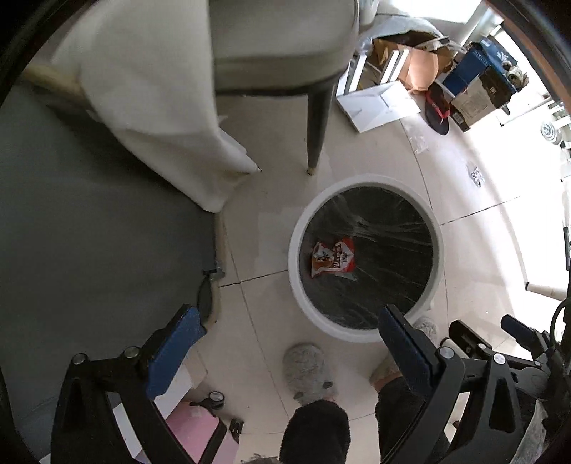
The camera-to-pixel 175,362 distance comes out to 76 mm.
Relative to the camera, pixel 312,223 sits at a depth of 340 mm.
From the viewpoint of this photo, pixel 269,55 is 137 mm away.
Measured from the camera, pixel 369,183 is 296 mm away.
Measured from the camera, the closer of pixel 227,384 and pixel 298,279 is pixel 298,279.
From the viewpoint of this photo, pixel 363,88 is 513 mm away.
